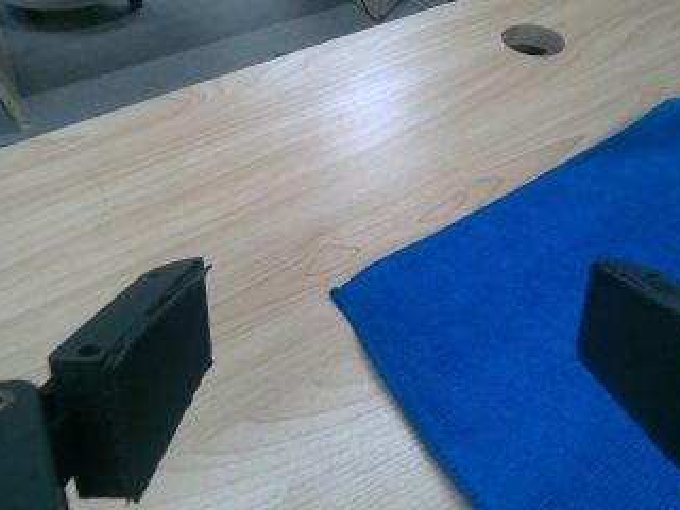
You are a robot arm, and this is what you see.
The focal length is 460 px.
[request] What's the depth of the blue cloth at pixel x=638, y=202 in this frame?
A: 25.6 cm
B: 44.7 cm
[reply] A
[request] Work out how far point x=445, y=430 is from the blue cloth at pixel x=638, y=202.
A: 40.8 cm
B: 17.6 cm
C: 26.8 cm
[reply] B
[request] What is the range offset of point x=523, y=24 behind point x=445, y=430?
A: 68.5 cm
B: 19.6 cm
C: 36.6 cm
[reply] B
[request] Does point x=54, y=117 lie farther from the camera than point x=389, y=366?
A: Yes
B: No
[reply] A
